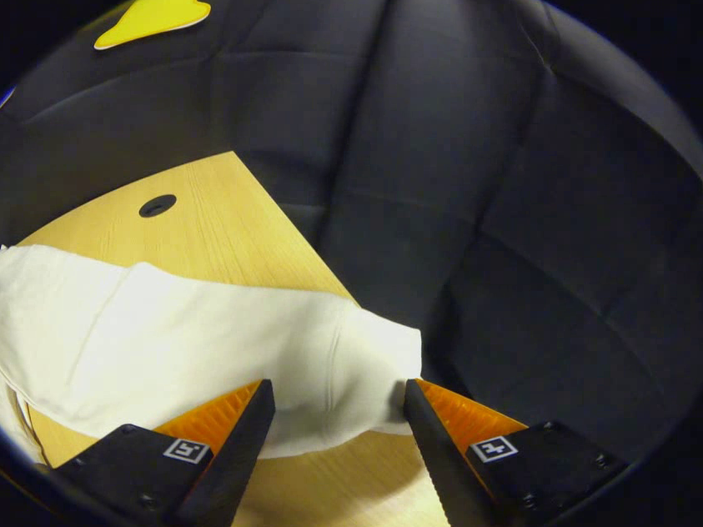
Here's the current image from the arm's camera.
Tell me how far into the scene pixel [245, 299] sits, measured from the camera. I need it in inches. 7.2 inches
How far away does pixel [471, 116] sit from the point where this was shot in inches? 12.8 inches
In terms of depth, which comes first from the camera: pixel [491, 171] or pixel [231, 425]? Pixel [231, 425]
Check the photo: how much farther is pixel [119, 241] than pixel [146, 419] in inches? 4.9 inches
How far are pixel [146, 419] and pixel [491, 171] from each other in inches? 20.8 inches
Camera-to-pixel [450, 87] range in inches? 12.0 inches
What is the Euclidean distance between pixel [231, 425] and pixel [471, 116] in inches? 18.8 inches
